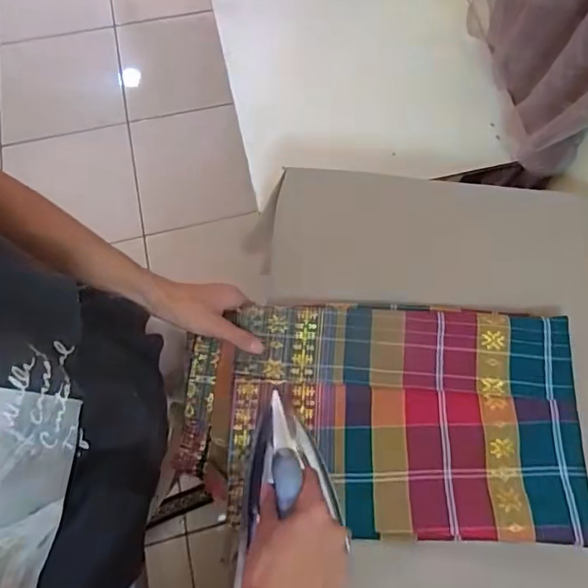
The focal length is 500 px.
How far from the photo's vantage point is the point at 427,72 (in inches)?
34.07

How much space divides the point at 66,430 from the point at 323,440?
0.976ft

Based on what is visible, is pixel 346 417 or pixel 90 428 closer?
pixel 90 428

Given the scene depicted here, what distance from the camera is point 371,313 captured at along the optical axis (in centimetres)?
62.6

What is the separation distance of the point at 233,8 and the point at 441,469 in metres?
0.856

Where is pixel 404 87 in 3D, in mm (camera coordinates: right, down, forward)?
(209, -391, 870)

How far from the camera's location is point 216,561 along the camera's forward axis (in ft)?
4.679

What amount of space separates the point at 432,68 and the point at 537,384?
0.580 meters

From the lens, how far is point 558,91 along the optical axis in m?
0.660

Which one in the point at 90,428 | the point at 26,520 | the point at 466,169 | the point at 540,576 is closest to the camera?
the point at 26,520

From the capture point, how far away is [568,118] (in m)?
0.639

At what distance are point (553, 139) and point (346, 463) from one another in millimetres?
526

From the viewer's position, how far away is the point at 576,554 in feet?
1.966

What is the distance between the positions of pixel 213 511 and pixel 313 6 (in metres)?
1.236

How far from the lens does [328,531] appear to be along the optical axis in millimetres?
484

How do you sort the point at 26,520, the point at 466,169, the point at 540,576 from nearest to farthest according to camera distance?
the point at 26,520 → the point at 540,576 → the point at 466,169

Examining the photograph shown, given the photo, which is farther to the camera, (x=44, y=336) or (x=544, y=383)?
(x=544, y=383)

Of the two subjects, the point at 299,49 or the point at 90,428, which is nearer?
the point at 90,428

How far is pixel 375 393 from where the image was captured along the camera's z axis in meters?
0.619

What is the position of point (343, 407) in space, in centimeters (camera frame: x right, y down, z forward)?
(6.1, 12.6, 62.1)

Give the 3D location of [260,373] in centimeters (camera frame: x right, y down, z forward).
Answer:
(-3.7, 8.6, 61.8)

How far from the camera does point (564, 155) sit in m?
0.735

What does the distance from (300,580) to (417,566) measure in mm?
215
